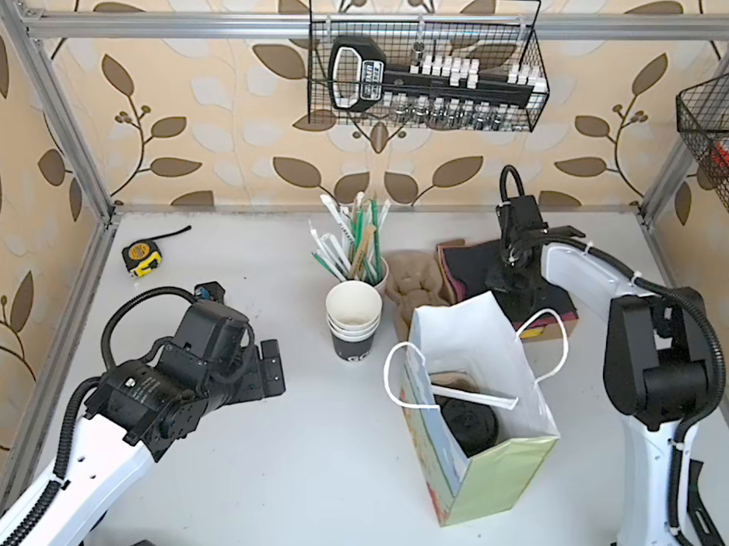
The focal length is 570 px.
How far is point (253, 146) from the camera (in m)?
1.146
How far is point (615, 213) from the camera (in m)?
1.226
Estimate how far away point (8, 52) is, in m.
0.940
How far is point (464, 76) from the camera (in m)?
0.836
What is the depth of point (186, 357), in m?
0.556
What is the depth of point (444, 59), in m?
0.825
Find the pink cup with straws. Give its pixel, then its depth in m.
(359, 255), 0.934 m
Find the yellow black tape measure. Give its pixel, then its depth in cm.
(139, 257), 111.0 cm
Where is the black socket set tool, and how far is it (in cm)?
(360, 78), 85.8 cm
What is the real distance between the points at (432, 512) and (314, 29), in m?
0.764
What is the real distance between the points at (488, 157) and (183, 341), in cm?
81.2
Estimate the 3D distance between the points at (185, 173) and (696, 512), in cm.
107.2
